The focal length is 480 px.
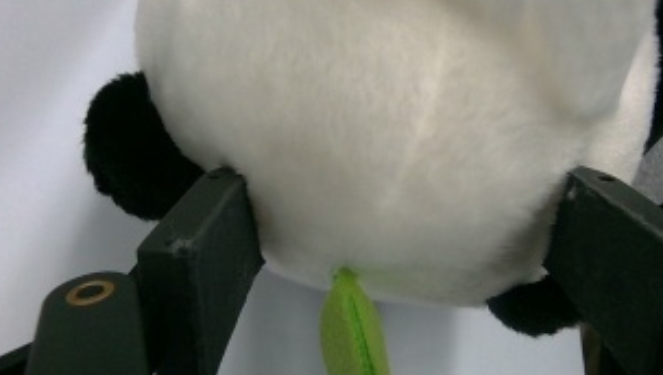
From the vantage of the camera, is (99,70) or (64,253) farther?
(99,70)

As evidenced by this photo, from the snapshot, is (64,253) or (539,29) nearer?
(539,29)

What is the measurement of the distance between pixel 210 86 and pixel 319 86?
0.026m

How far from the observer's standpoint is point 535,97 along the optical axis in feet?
0.235

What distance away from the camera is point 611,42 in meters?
0.077

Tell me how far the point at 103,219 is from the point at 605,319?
16.9 cm

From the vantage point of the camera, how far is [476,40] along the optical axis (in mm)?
82

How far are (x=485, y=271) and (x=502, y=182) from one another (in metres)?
0.020

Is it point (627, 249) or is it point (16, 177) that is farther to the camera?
point (16, 177)

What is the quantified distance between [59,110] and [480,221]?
0.186m

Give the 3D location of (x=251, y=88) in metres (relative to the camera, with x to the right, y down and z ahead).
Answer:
(-0.016, -0.020, 0.096)

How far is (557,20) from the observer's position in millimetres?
77

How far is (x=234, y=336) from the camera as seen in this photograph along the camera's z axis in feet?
0.563

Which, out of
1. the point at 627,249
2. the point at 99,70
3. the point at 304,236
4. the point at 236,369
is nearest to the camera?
the point at 627,249

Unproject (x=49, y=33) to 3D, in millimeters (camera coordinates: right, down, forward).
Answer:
(-125, -68, 214)

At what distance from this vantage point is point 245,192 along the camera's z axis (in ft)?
0.303

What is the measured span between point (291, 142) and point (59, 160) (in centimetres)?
14.0

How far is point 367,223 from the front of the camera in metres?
0.079

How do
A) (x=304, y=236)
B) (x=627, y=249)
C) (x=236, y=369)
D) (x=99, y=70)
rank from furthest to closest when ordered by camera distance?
(x=99, y=70)
(x=236, y=369)
(x=304, y=236)
(x=627, y=249)

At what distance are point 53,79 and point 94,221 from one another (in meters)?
0.069

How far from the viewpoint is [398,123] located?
8.3cm

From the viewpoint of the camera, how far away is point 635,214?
0.066 m

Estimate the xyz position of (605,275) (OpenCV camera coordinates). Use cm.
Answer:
(4.3, 1.4, 7.1)
